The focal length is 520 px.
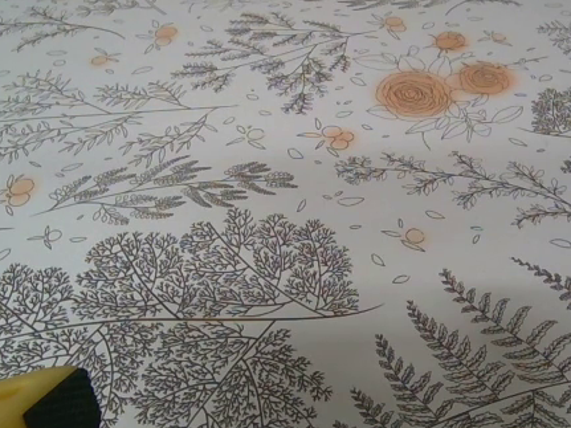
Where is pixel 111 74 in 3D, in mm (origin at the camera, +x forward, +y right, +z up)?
(294, -96, 77)

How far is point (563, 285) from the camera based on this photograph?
18.6 cm

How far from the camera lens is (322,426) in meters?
0.16

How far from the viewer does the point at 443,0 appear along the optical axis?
32.3cm

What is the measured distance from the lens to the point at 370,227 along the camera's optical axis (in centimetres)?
21.1

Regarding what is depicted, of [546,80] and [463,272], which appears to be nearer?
[463,272]

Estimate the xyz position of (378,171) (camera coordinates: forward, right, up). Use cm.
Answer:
(23.1, 4.2, 1.9)

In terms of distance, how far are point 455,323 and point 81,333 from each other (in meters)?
0.13

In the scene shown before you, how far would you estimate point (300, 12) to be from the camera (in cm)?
32.4

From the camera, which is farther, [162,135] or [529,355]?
[162,135]

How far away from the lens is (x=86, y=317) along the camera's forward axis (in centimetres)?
19.8

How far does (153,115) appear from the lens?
0.881ft

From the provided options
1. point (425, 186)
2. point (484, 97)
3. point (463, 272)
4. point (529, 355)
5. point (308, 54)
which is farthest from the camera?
point (308, 54)

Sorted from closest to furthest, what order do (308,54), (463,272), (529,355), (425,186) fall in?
(529,355) < (463,272) < (425,186) < (308,54)

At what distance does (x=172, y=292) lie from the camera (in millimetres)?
201

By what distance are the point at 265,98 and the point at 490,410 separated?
0.594ft

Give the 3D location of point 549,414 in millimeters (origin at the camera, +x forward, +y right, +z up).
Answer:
(158, 84, -64)

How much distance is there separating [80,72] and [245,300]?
0.18m

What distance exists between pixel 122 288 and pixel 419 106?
16.2 centimetres

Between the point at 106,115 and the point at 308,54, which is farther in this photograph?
the point at 308,54

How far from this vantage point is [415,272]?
19.6 centimetres

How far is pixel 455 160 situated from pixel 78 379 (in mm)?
185
